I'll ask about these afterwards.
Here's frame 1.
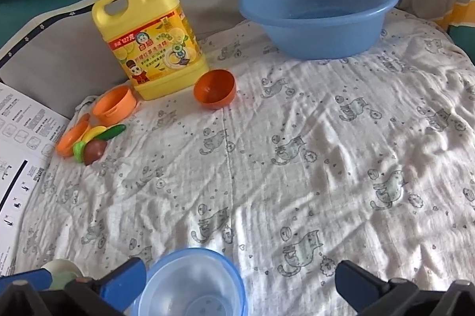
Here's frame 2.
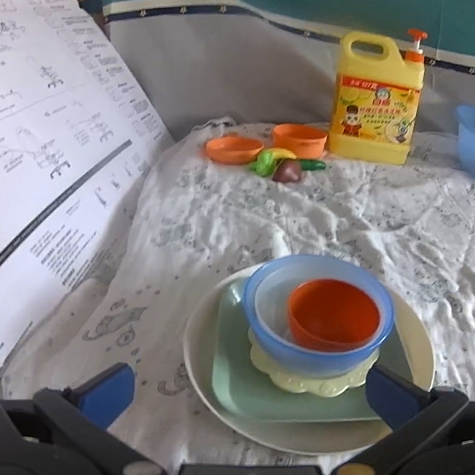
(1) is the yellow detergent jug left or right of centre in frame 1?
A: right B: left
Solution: B
